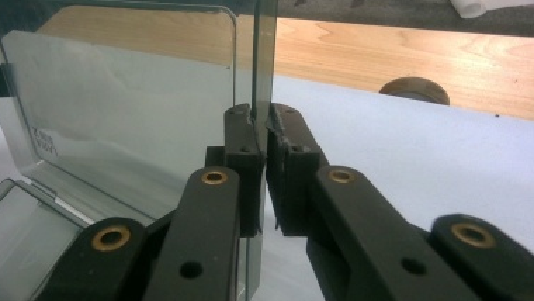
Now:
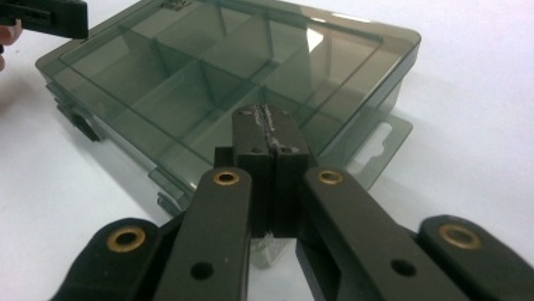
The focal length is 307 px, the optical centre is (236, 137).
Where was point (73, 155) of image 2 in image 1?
out of view
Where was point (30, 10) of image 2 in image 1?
moved
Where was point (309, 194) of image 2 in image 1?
on the gripper
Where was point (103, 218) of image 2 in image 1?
out of view
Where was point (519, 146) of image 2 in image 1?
out of view
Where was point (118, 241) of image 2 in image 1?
on the gripper
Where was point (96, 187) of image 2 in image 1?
out of view
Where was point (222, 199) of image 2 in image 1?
on the gripper
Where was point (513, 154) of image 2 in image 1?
out of view
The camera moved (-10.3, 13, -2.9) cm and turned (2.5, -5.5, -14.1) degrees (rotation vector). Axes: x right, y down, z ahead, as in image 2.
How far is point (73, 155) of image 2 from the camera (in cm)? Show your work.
Match in image 1: out of view, so can't triangulate
Depth by eye ≈ 20.9 cm
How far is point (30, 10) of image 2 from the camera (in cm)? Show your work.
Match in image 1: it moved, so can't triangulate
Depth by eye ≈ 19.3 cm
